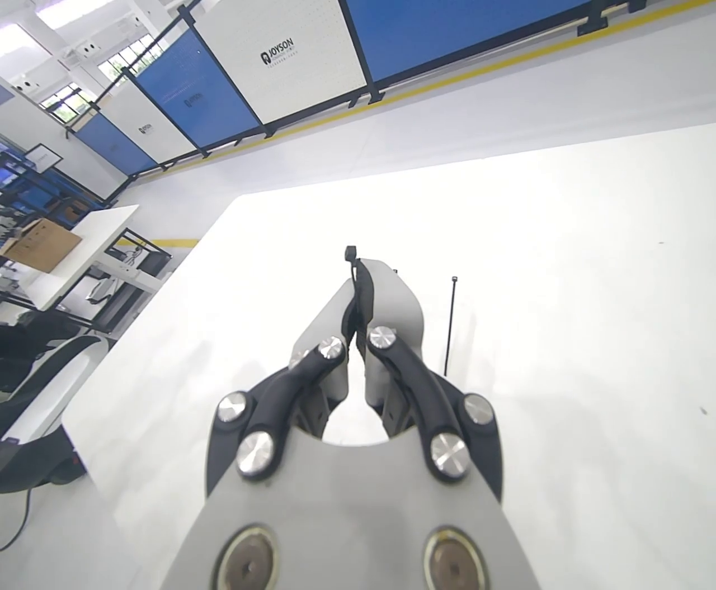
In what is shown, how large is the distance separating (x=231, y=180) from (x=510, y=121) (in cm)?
245.8

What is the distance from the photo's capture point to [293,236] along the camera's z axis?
0.463 metres

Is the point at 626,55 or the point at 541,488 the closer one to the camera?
the point at 541,488

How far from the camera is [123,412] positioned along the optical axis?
1.281 ft

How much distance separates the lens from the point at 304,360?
7.9cm

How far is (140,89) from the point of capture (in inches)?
103.12

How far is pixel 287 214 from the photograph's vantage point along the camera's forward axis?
1.668 ft

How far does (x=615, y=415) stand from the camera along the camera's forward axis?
0.592 feet

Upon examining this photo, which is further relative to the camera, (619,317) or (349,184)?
(349,184)

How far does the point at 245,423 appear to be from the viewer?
0.066 metres

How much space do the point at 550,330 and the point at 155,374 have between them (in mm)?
565

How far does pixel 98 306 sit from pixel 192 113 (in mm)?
2179

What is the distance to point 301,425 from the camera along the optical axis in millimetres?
71

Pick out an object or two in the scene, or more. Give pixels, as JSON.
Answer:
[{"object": "thin black plastic zip tie", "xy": [350, 255]}]

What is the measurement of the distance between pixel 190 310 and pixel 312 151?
1980mm

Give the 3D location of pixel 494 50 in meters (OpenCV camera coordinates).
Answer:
(0.781, -1.504, 1.657)

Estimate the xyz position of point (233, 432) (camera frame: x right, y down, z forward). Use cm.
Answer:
(-3.7, 4.0, 6.4)

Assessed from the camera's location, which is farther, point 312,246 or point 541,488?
point 312,246
